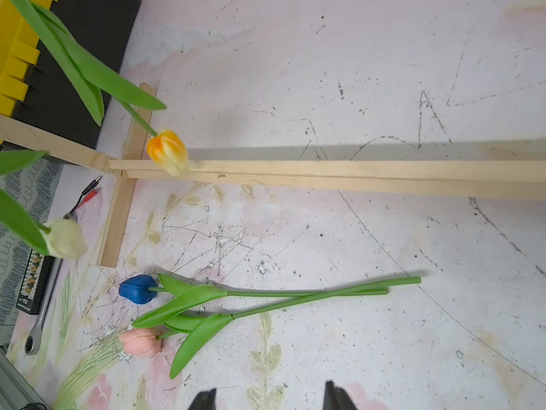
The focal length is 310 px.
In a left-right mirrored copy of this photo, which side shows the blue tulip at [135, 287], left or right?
right

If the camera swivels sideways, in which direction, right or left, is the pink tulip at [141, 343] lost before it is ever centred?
right

